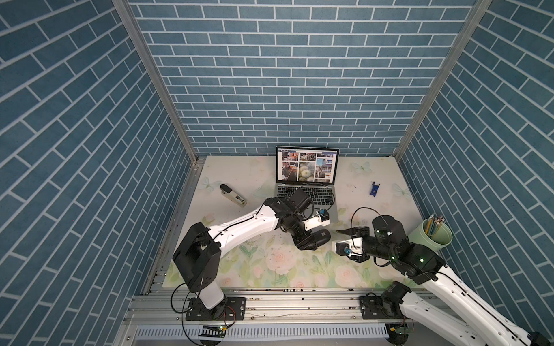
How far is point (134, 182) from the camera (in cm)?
78.4
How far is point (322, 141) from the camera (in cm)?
118.4
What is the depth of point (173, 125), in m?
1.058
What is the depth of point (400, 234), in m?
0.538
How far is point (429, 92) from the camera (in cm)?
95.2
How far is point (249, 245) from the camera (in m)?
0.902
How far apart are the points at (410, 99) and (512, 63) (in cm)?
37.8
